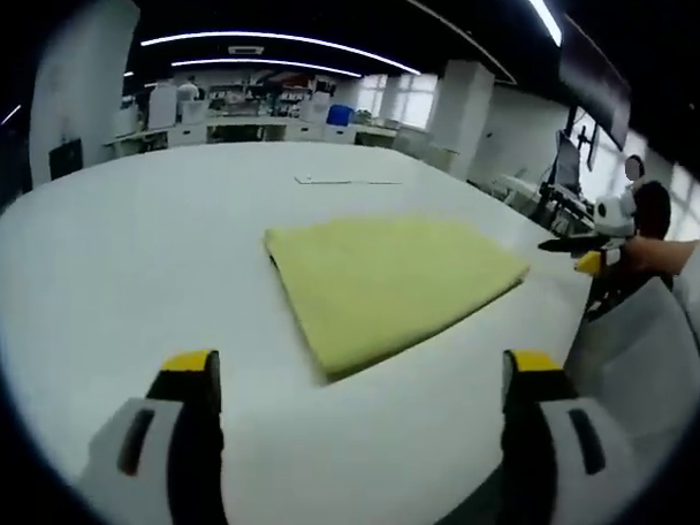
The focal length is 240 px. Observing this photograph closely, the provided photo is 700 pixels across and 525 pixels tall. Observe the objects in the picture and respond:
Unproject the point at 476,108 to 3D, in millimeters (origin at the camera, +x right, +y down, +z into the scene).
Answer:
(2317, -2827, 3384)

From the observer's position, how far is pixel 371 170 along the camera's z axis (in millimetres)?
725

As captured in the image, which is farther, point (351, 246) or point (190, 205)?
point (190, 205)

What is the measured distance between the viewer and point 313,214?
0.401 meters

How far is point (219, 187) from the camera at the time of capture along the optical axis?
448 millimetres

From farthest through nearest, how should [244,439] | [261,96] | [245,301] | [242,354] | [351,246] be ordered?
1. [261,96]
2. [351,246]
3. [245,301]
4. [242,354]
5. [244,439]

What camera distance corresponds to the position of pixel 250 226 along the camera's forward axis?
0.339 metres

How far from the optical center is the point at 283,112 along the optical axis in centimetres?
489.0

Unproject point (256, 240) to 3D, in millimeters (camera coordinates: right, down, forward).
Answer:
(-127, -29, 311)

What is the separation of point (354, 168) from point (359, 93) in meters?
7.295

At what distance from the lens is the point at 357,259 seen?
299mm

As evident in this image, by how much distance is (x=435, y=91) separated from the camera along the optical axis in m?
4.390

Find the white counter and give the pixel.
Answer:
(152, 246)

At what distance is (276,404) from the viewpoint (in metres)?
0.147

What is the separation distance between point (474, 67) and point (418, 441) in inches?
201.47

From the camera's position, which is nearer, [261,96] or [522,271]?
[522,271]

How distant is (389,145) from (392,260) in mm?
3267

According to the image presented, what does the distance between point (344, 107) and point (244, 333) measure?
2821 millimetres
